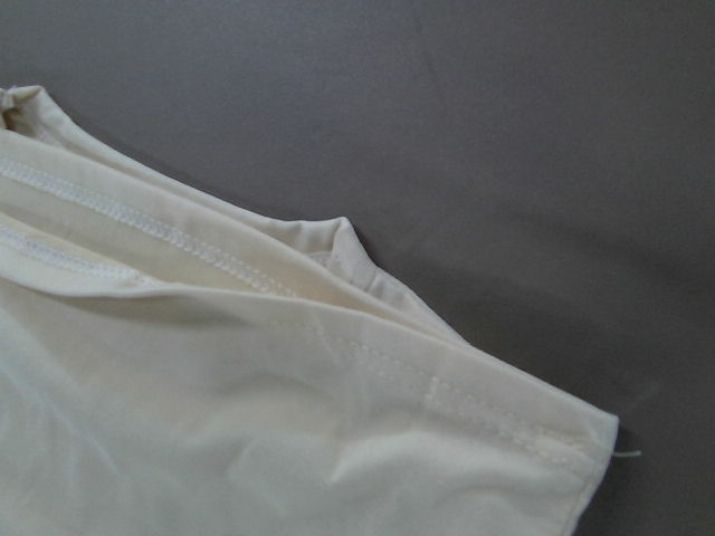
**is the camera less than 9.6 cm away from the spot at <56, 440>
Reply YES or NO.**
NO

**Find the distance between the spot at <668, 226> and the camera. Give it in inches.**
It's 5.9 in away.

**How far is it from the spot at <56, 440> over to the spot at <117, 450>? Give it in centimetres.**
Approximately 3.5 cm.

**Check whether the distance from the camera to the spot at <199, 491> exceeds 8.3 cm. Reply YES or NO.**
YES

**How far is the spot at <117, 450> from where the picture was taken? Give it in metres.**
Roughly 0.205 m from the viewpoint.

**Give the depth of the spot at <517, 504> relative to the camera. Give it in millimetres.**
I'd say 159 mm.

